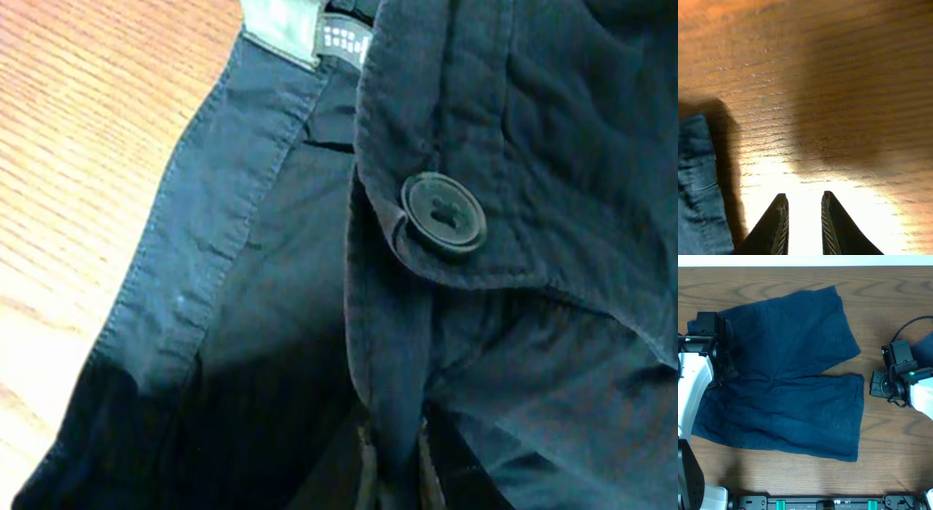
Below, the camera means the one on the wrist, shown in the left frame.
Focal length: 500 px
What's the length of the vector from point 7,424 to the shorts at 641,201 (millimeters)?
My estimate is 296 millimeters.
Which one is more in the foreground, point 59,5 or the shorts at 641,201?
The shorts at 641,201 is nearer.
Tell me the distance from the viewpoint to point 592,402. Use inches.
Roughly 6.6 inches from the viewpoint.
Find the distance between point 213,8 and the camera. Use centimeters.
Looks like 18.8 centimeters.
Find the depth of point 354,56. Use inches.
The camera is 6.7 inches from point 354,56.
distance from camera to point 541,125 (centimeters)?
It's 16.2 centimeters away.
